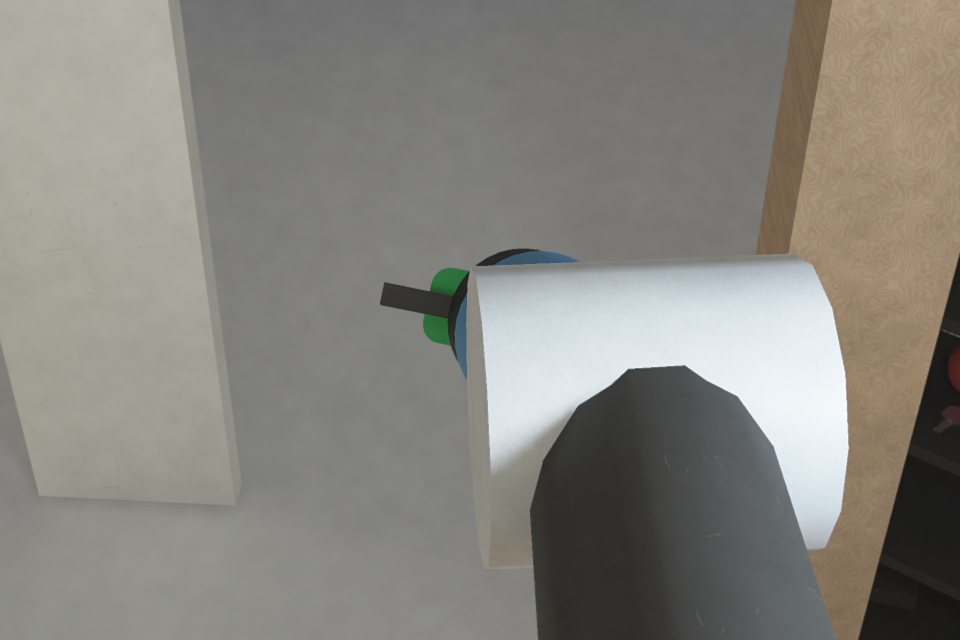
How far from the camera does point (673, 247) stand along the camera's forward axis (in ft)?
8.094

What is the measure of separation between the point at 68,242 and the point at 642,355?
142.6 centimetres

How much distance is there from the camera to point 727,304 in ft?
1.281

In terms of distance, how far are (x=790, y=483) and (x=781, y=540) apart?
0.059 metres

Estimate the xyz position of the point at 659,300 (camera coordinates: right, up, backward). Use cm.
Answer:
(4.9, 0.5, -39.2)

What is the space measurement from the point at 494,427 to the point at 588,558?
59mm

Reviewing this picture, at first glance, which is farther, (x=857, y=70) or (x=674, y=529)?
(x=857, y=70)

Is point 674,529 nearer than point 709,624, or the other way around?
point 709,624

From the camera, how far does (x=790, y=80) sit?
1099 mm

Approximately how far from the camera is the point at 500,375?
376 millimetres

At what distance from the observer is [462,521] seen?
6.367 ft

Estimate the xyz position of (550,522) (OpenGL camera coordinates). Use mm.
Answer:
(17, -50, -352)

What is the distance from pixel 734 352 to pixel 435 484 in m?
1.635

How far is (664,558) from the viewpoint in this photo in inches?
12.30

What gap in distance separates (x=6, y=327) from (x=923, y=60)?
122.7 centimetres

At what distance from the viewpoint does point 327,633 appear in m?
1.784

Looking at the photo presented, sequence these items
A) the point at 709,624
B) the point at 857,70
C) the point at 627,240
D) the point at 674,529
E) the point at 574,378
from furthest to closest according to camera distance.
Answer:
the point at 627,240 → the point at 857,70 → the point at 574,378 → the point at 674,529 → the point at 709,624

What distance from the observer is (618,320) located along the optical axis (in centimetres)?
38.5

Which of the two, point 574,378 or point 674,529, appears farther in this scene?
point 574,378

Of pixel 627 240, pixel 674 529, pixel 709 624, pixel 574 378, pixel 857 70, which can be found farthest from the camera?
pixel 627 240

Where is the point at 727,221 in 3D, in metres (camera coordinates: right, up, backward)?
(0.442, 0.176, -2.533)

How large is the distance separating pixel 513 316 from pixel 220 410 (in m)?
1.509

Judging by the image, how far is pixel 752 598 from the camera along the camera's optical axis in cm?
30.3
